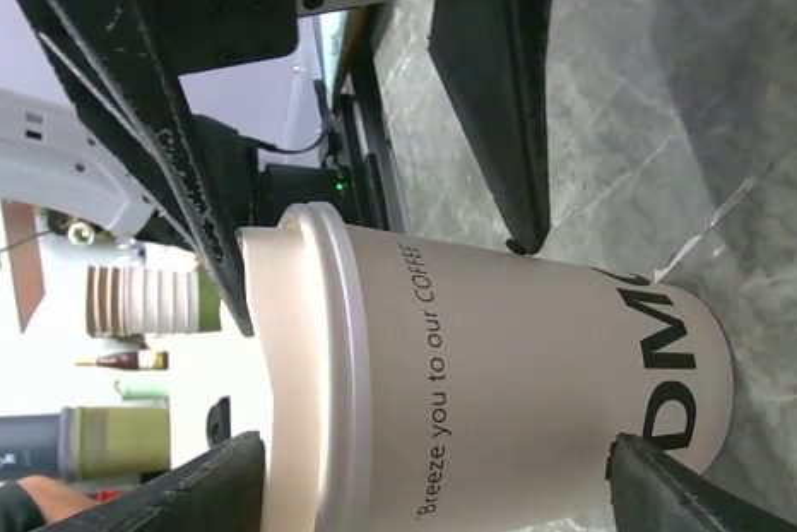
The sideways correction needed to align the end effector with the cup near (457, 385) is 0.4 centimetres right.
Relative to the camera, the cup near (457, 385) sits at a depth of 13.5 centimetres.
